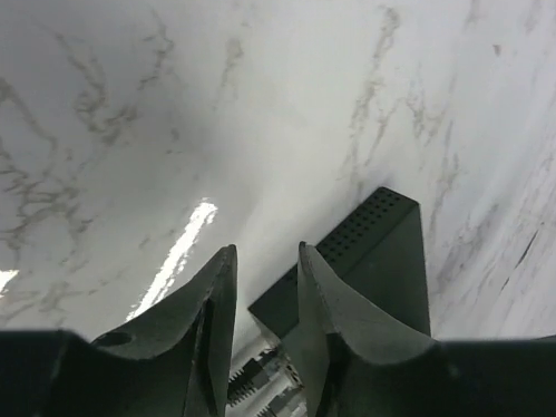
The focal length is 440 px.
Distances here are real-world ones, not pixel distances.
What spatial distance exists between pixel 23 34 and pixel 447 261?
1.064ft

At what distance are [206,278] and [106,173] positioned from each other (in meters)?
0.053

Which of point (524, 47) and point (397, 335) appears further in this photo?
point (524, 47)

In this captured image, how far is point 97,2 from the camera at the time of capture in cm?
11.5

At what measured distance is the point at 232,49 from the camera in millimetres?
147

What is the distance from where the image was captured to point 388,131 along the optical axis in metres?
0.226

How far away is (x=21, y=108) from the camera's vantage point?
0.113m

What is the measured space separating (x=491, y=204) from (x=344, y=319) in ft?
1.063

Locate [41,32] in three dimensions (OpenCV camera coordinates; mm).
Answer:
(-61, -45, 109)

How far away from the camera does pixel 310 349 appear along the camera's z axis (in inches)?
4.08

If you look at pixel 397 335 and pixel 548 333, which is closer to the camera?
pixel 397 335

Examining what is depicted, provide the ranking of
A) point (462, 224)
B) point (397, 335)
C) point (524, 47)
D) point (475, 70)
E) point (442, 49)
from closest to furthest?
point (397, 335), point (442, 49), point (475, 70), point (524, 47), point (462, 224)

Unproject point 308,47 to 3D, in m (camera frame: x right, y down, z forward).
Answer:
(0.012, -0.063, 0.169)

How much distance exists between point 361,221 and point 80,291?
137 millimetres

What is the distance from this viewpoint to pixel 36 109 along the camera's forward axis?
11.5 cm

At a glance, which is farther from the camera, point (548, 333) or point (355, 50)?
point (548, 333)

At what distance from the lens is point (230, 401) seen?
0.207m

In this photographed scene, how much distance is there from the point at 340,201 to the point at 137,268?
108mm

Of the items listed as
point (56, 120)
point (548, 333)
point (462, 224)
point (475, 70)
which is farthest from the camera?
point (548, 333)

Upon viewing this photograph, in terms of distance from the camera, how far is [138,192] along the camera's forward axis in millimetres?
146

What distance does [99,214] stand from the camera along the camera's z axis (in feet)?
0.459

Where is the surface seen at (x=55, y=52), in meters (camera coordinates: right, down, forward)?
(-0.059, -0.041, 0.113)

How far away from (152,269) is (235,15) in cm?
9.5
